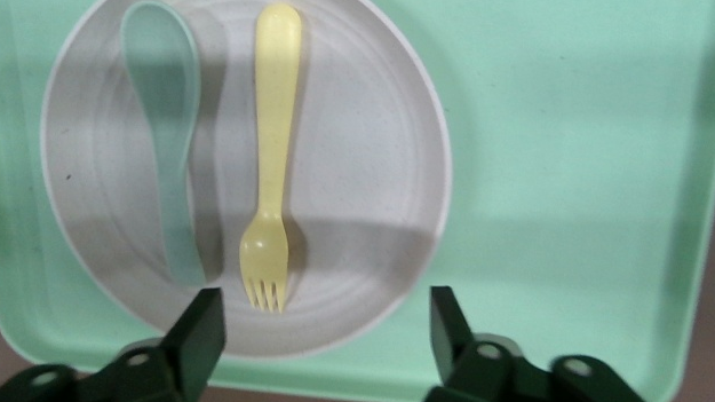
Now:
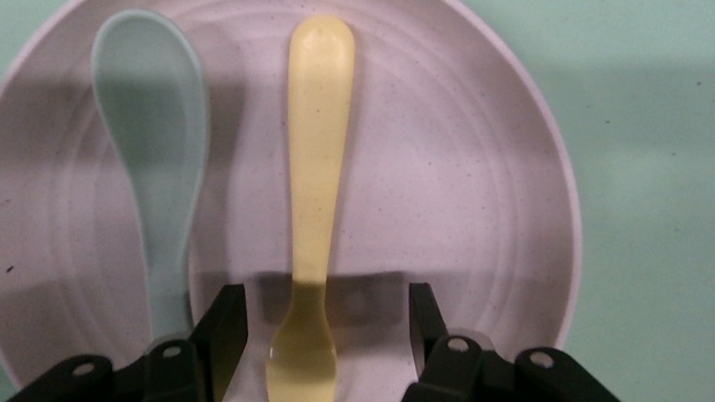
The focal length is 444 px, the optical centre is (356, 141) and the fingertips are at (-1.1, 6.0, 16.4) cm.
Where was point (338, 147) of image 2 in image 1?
[289, 99]
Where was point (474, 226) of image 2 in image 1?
[389, 159]
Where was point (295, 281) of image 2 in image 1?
[260, 193]
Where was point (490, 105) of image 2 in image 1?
[397, 71]
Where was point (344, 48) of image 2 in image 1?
[293, 27]
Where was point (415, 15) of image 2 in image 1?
[342, 4]
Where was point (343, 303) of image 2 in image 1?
[295, 210]
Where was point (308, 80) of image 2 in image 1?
[268, 50]
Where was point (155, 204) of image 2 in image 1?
[163, 136]
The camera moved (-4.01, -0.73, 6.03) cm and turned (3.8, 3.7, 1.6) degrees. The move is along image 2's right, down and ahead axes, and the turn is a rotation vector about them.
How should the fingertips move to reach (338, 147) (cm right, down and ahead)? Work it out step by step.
In image 1: (289, 99)
Lens distortion: small
With the camera's turn undone = (289, 99) rotated by (-3.8, -3.7, -1.6) degrees = (259, 131)
Shift in x = 259 - 338 = -79 px
Pixels from centre = 259 - 356 = -97 px
Depth = (focal length · move right - pixels from centre · move ahead) / shift = (444 · (-4.01) - (-97) · 6.03) / (-79) = (-1780.44 - (-584.91)) / (-79) = -1195.53 / (-79) = 15.1 cm
Right of the camera = (x - centre x) · depth / focal length = (338 - 356) · 15.1 / 444 = -0.6 cm
Down from the camera = (y - centre y) · depth / focal length = (147 - 141) · 15.1 / 444 = 0.2 cm
Offset = (right, down, depth) - fingertips = (-0.6, 0.2, 15.1) - (-1.1, 6.0, 16.4) = (0.5, -5.8, -1.3) cm
Between the fingers? no
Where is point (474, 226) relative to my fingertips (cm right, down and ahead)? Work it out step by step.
In image 1: (389, 159)
Lens distortion: small
With the camera's turn undone = (389, 159) rotated by (-3.8, -3.7, -1.6) degrees = (361, 188)
Shift in x = 361 - 474 = -113 px
Pixels from centre = 361 - 356 = 5 px
Depth = (focal length · move right - pixels from centre · move ahead) / shift = (444 · (-4.01) - 5 · 6.03) / (-113) = (-1780.44 - 30.15) / (-113) = -1810.59 / (-113) = 16.0 cm
Right of the camera = (x - centre x) · depth / focal length = (474 - 356) · 16.0 / 444 = 4.3 cm
Down from the camera = (y - centre y) · depth / focal length = (226 - 141) · 16.0 / 444 = 3.1 cm
Offset = (right, down, depth) - fingertips = (4.3, 3.1, 16.0) - (-1.1, 6.0, 16.4) = (5.4, -2.9, -0.4) cm
Between the fingers? no
